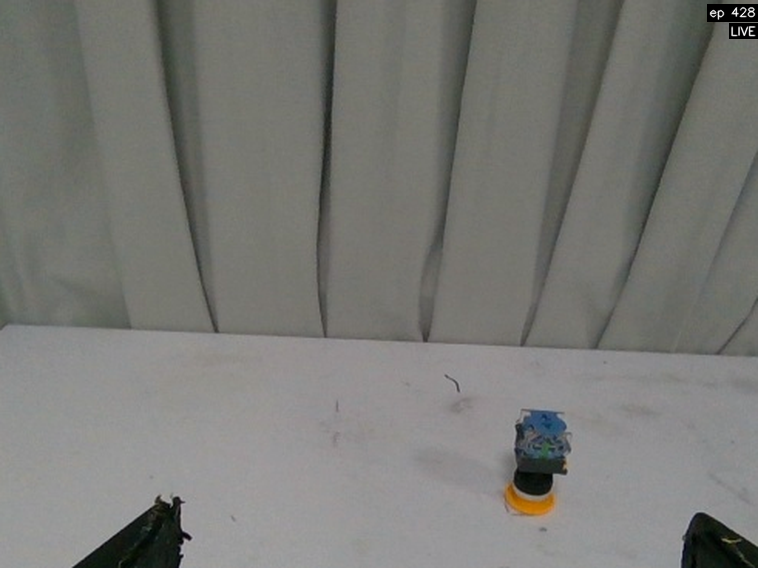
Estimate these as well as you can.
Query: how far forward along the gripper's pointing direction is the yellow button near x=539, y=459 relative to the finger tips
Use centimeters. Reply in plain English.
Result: 28cm or so.
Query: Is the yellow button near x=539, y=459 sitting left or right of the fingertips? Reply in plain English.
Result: Right.
